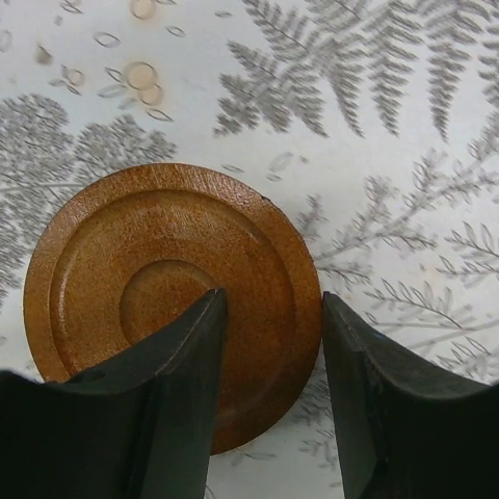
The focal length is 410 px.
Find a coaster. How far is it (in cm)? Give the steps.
Location: (151, 270)
Edges: (41, 237), (315, 355)
Apparent span = √((315 − 41)² + (355 − 237)²) = 298 px
Actual span ≈ 10.4 cm
Distance = focal length × actual span / apparent span = 410 × 10.4 / 298 = 14.3 cm
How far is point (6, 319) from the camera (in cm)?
16.1
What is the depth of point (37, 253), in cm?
13.9
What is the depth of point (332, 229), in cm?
15.2
